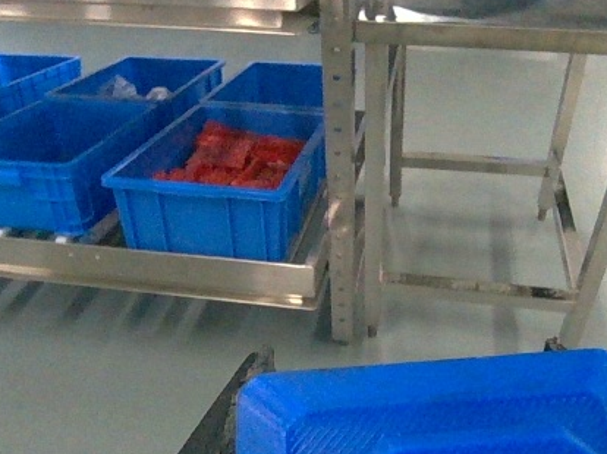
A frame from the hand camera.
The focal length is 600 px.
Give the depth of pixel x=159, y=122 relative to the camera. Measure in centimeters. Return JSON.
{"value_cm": 155.1}
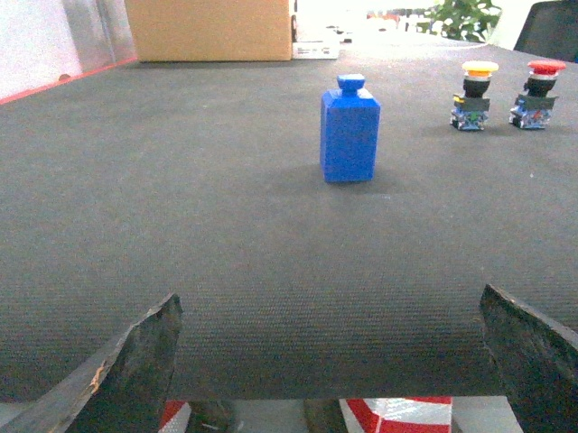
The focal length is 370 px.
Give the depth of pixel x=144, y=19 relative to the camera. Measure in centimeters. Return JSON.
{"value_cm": 100.1}
